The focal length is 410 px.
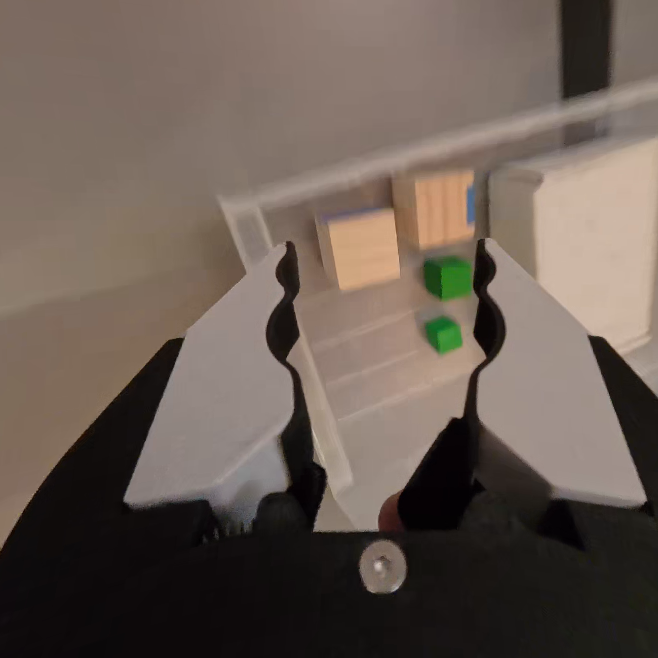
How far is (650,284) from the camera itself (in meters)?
0.273

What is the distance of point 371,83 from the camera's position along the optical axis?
228mm

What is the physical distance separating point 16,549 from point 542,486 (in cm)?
7.4

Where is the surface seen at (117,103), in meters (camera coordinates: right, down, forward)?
(-0.103, -0.115, 0.210)

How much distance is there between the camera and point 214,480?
69 mm

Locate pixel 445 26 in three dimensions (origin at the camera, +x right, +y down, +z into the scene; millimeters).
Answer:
(72, -186, 221)

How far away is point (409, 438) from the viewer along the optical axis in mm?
349

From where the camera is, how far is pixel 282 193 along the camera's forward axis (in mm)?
198

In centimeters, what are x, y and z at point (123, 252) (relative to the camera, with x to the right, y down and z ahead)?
(-11.1, -4.6, 24.2)

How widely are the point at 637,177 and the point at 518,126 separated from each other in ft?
0.390

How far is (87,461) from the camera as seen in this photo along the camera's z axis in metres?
0.074

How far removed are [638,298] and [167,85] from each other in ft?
1.111

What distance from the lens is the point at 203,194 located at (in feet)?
0.779

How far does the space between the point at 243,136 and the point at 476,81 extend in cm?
15.3

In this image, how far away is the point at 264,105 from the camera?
0.730ft

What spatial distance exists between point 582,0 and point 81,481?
35.6 centimetres

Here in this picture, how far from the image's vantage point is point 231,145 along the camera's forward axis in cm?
22.9
